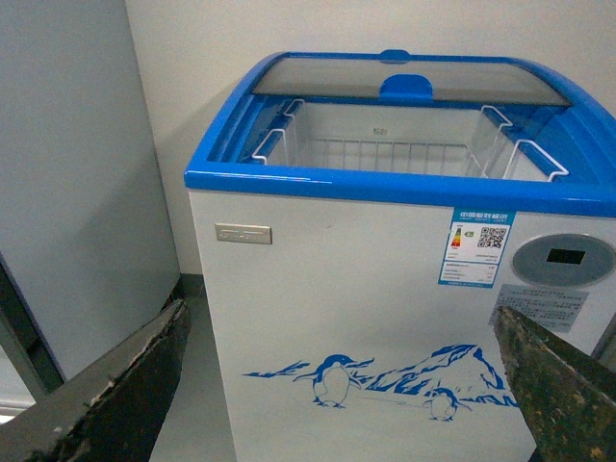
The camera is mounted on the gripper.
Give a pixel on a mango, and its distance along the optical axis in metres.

I don't see any mango in this image.

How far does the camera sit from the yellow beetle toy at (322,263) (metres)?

No yellow beetle toy in view, so I can't say.

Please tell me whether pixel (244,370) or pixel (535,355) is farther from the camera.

The farther one is pixel (244,370).

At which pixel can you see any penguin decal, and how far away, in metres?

(332,378), 0.570 m

